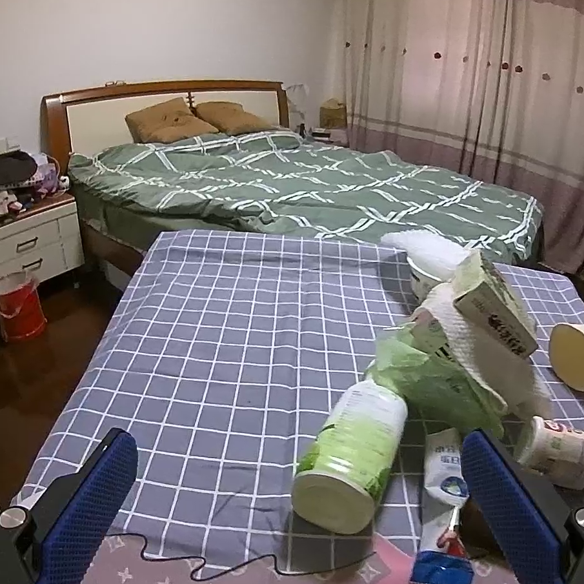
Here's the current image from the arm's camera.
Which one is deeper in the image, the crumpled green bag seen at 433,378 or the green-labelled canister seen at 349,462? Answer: the crumpled green bag
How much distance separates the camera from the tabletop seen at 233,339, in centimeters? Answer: approx. 39.7 cm
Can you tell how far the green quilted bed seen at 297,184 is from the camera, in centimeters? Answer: approx. 160.5 cm
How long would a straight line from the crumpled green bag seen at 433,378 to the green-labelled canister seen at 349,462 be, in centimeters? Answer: approx. 9.9 cm
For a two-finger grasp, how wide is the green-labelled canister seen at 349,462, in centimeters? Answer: approx. 4.9 cm
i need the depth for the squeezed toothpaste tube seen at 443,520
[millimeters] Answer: approx. 212 mm
